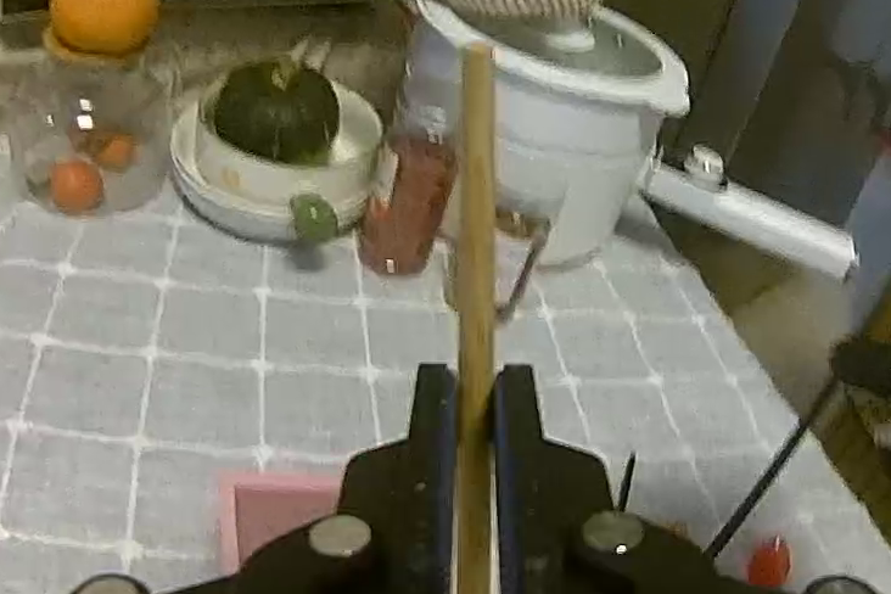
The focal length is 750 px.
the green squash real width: 96 mm.
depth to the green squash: 542 mm.
